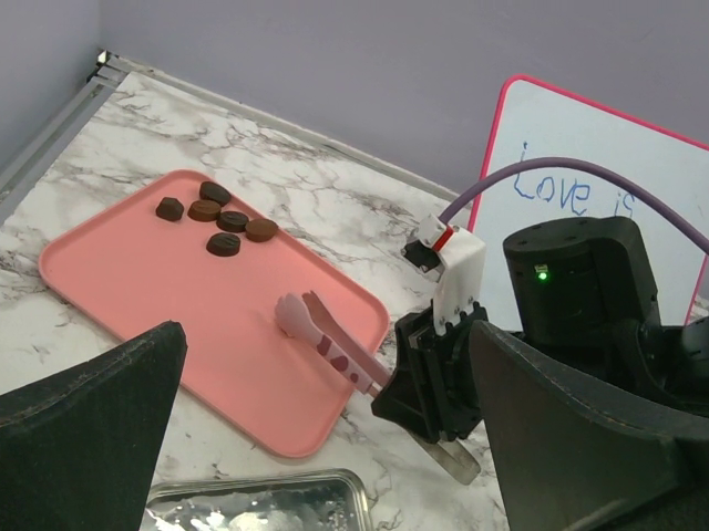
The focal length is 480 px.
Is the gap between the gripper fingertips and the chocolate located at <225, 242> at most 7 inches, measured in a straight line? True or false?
false
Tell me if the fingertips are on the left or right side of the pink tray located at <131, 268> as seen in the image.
right
